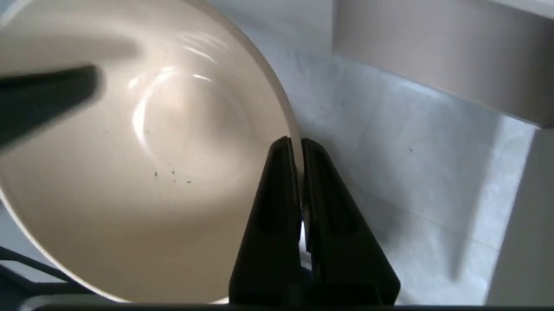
Compare the depth of the point at [441, 41] and the point at [435, 268]. Which is farther? Answer in a sentence.
Between the point at [441, 41] and the point at [435, 268], the more distant from the lens is the point at [435, 268].

Could you estimate how far the point at [522, 36] is from the camera (centimeters)? Answer in a sentence.
Looking through the camera, the point at [522, 36] is about 44.1 cm away.

How far does the camera sit from the point at [383, 104] (centimeters)? Answer in a sentence.
The camera is separated from the point at [383, 104] by 65.7 cm.

please estimate depth for the point at [418, 164]
(in centimeters) Answer in a sentence.
The point at [418, 164] has a depth from the camera of 65.0 cm.

